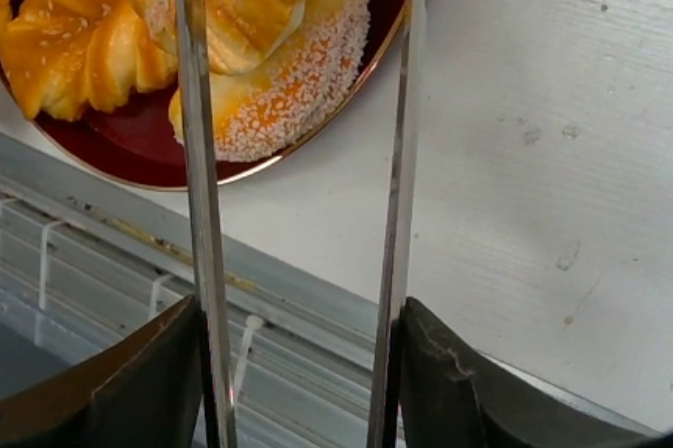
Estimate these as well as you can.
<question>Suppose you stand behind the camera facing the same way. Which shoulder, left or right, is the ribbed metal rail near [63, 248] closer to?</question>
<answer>Left</answer>
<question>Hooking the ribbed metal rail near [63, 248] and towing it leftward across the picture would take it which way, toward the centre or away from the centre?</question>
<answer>Away from the centre</answer>
